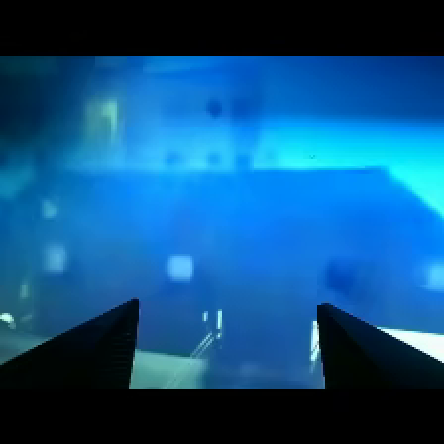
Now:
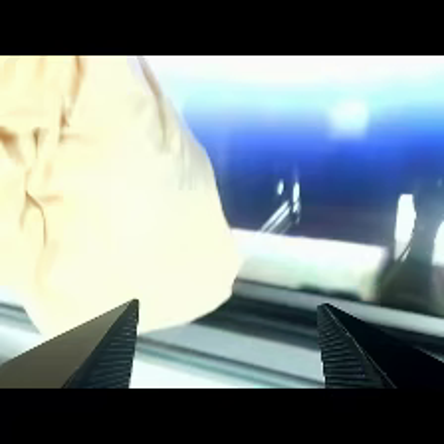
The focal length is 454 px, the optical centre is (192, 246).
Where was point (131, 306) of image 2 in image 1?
on the gripper
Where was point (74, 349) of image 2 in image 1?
on the gripper
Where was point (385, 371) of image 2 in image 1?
on the gripper
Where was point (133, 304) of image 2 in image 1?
on the gripper
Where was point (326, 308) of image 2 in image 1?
on the gripper
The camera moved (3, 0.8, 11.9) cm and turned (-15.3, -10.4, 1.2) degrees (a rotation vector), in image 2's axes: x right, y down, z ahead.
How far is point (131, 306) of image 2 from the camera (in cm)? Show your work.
Match in image 1: it moves with the camera, so can't triangulate
Estimated depth ≈ 15.8 cm
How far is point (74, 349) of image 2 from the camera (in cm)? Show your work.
Match in image 1: it moves with the camera, so can't triangulate
Estimated depth ≈ 11.8 cm
